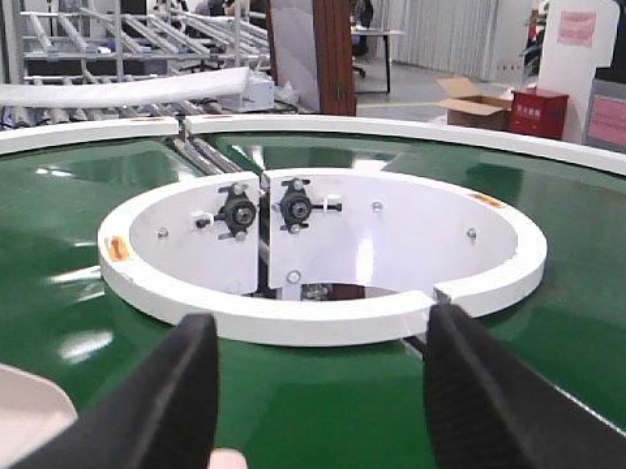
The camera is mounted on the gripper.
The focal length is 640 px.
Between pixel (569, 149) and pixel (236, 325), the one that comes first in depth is pixel (236, 325).
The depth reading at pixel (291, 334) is 68.6 cm.
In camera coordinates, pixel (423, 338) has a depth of 72.2 cm.
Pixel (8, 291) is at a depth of 79.4 cm.
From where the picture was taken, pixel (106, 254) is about 81.2 cm away.
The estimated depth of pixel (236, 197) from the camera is 113.5 cm.
